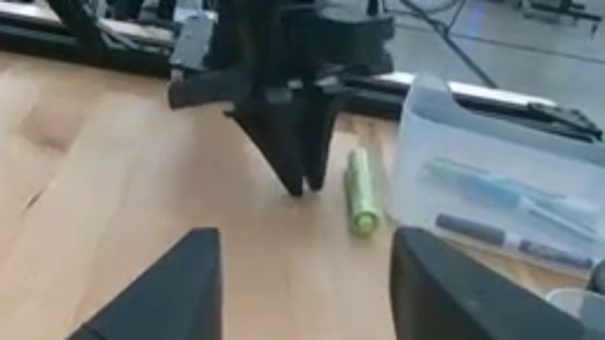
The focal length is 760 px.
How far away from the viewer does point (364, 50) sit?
1.706 ft

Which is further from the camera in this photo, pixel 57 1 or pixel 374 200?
pixel 57 1

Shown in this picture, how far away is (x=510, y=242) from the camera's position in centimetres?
58.8

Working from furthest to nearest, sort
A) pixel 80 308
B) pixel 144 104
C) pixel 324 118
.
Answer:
1. pixel 144 104
2. pixel 324 118
3. pixel 80 308

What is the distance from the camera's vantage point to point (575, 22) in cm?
442.1

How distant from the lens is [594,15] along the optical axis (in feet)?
14.452

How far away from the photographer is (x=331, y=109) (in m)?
0.550

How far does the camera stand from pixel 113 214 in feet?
1.724

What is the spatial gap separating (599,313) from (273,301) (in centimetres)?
18.3

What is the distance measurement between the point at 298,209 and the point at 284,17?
160 mm

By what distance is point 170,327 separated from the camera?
7.6cm

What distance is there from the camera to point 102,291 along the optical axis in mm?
439

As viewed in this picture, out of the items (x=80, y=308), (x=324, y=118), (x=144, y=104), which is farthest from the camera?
(x=144, y=104)

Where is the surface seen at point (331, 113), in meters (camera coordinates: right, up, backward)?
(0.020, 0.040, -0.552)

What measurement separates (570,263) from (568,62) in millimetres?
3607

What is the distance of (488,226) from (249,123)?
195 mm

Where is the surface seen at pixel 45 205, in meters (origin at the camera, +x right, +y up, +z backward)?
(-0.178, -0.024, -0.514)

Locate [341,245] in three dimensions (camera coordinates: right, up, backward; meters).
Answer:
(0.026, -0.054, -0.556)

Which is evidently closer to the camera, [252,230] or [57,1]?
[252,230]

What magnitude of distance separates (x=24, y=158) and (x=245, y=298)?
0.228 metres

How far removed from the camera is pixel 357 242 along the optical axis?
566 mm

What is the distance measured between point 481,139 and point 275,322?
0.711 ft
